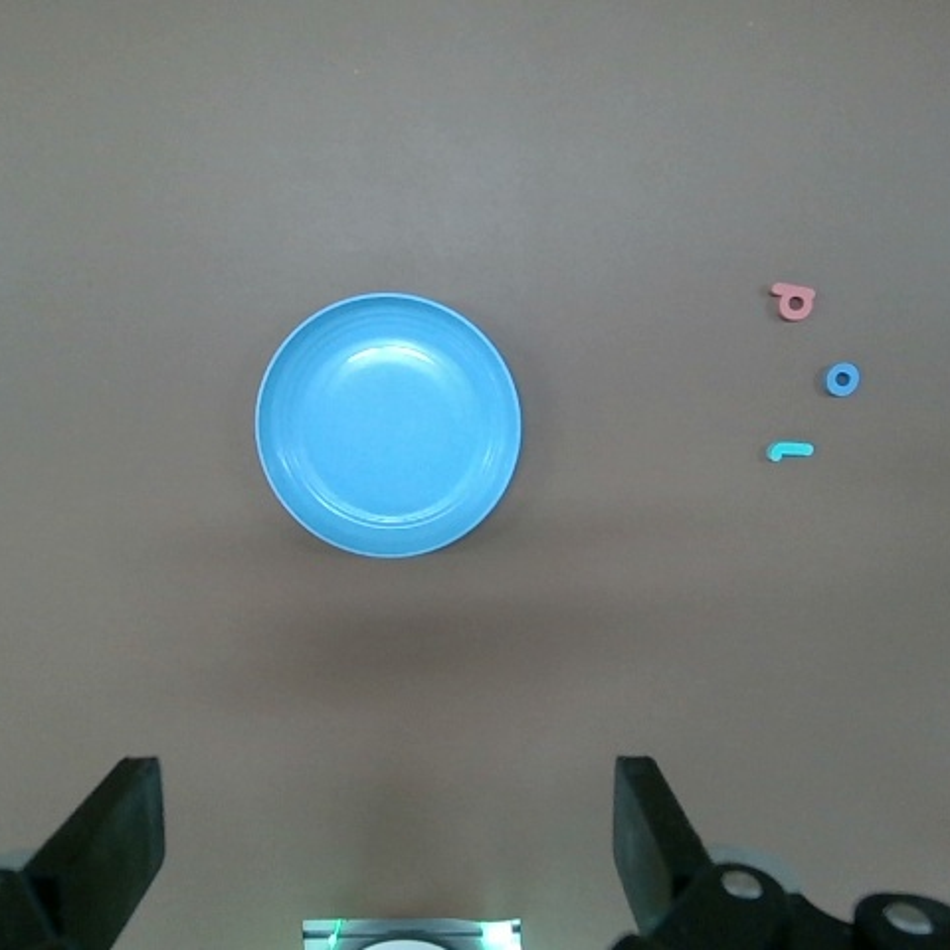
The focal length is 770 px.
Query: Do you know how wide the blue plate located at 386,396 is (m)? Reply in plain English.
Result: The blue plate located at 386,396 has a width of 0.196 m.
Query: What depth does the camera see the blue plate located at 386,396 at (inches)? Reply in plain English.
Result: Measured from the camera, the blue plate located at 386,396 is 23.0 in away.
